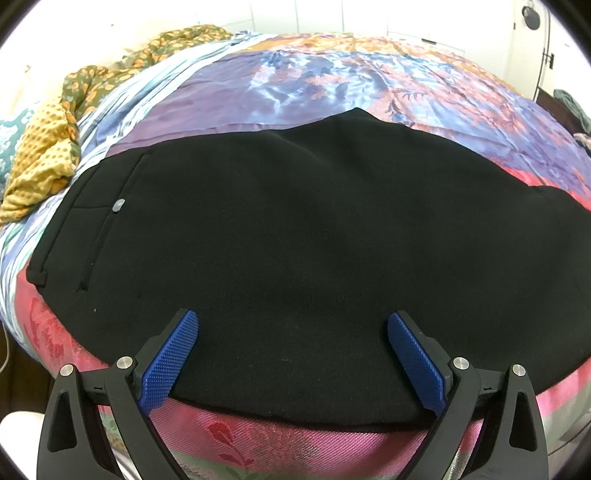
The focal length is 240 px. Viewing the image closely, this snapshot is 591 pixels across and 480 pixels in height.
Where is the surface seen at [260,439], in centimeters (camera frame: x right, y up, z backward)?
(-1.4, -8.1, -7.0)

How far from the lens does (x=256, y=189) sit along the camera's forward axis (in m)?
0.15

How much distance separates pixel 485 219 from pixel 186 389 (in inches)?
7.97

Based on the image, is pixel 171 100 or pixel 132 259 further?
pixel 171 100

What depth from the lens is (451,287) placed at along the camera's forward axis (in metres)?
0.10

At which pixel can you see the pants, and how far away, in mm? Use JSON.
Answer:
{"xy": [294, 238], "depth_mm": 127}

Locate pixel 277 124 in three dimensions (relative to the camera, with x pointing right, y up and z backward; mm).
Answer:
(-21, 142, -265)

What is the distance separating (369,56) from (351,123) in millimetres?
541

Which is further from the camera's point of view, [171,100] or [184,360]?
[171,100]

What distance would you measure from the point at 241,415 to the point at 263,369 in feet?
0.08

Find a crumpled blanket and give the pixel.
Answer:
[44,154]

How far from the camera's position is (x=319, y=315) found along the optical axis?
10.0cm

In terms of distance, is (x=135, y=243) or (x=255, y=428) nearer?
(x=255, y=428)

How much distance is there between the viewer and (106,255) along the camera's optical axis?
0.12 m

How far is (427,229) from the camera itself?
0.12 meters

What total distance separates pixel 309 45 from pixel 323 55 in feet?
0.83

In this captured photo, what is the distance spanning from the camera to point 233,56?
0.59m

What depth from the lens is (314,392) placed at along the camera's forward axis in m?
0.08

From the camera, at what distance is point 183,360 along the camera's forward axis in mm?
83
